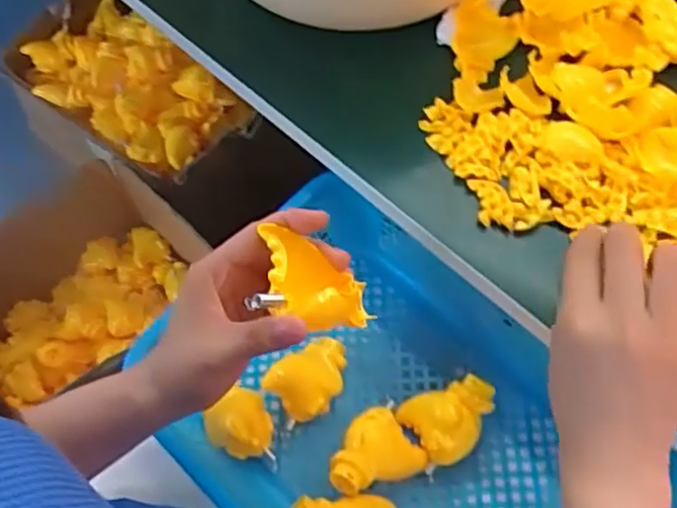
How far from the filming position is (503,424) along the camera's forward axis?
0.535 meters

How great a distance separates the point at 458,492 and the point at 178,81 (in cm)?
74.5

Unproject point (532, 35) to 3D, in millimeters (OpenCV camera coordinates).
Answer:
(154, -173, 546)

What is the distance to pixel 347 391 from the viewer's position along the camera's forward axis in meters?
0.563

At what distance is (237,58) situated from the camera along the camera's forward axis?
0.547 m

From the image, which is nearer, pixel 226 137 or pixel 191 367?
pixel 191 367

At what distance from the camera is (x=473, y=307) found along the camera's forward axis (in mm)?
565

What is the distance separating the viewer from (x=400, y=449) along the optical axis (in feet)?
1.644

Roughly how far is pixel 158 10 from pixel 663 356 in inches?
19.01

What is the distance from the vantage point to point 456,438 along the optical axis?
1.609ft

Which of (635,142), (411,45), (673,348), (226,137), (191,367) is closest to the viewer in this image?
(673,348)

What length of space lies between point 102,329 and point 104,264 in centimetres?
13.8

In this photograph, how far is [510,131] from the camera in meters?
0.488

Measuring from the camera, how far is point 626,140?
484 mm

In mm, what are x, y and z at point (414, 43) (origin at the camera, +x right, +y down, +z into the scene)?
(61, -170, 555)

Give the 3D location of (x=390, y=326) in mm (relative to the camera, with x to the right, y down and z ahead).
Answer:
(44, 62, 588)

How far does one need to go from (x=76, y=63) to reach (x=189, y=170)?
0.947 ft

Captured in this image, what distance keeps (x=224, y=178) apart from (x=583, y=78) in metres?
0.574

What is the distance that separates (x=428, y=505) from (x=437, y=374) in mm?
99

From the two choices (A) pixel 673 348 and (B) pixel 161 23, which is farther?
(B) pixel 161 23

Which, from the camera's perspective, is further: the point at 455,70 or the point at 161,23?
the point at 161,23

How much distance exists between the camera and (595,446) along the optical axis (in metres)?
0.336

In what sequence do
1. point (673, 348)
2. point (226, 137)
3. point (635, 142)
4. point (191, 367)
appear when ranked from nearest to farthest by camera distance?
1. point (673, 348)
2. point (191, 367)
3. point (635, 142)
4. point (226, 137)
